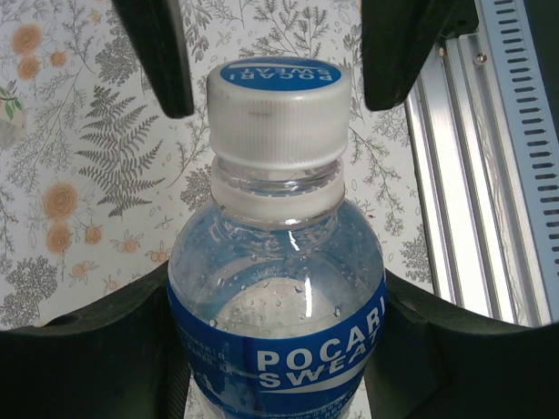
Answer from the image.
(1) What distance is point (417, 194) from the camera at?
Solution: 34.1 centimeters
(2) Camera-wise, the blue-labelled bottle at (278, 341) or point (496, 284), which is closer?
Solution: The blue-labelled bottle at (278, 341)
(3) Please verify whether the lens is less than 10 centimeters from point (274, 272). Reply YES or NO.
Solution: YES
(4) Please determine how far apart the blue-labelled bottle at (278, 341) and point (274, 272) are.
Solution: 1.5 centimeters
